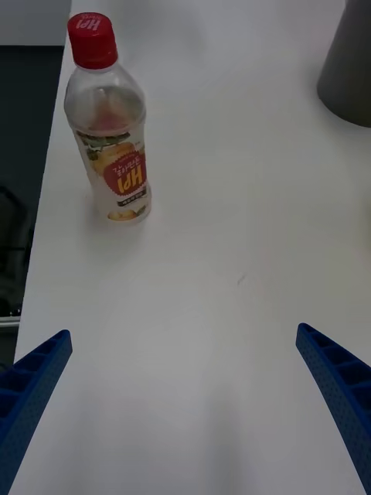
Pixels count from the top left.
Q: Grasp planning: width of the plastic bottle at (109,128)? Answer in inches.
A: 2.5 inches
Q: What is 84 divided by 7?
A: It's 12.
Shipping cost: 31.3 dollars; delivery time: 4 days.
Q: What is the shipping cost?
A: The shipping cost is 31.3 dollars.
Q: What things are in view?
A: A red-capped bottle, a white table, a dark gray object and blue gripper fingers.
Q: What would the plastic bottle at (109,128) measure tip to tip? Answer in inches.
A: 7.8 inches
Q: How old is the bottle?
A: I can't tell the bottle's age from the photo.
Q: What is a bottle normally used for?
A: It is normally used for holding and pouring liquids.
